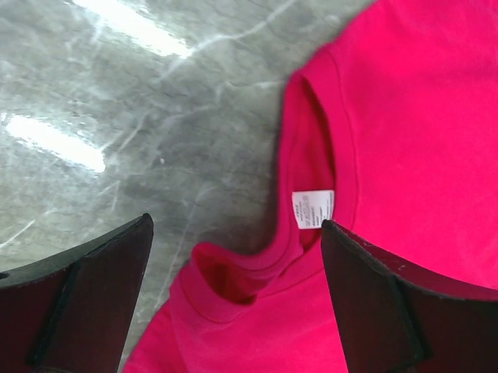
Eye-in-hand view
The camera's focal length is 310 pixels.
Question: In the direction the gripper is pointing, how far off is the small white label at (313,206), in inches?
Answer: The forward distance from the fingertips along the gripper's pointing direction to the small white label at (313,206) is 1.6 inches.

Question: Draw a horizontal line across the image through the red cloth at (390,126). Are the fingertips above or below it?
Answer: The fingertips appear below the red cloth at (390,126) in the image.

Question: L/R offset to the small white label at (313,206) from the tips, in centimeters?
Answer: The lateral offset of the small white label at (313,206) from the gripper fingertips is 5.0 centimeters to the right.

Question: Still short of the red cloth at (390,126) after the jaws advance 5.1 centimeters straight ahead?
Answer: yep

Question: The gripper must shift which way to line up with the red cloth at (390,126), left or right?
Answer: To center on the red cloth at (390,126), the arm must translate right.

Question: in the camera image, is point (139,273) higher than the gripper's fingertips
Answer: Nope.

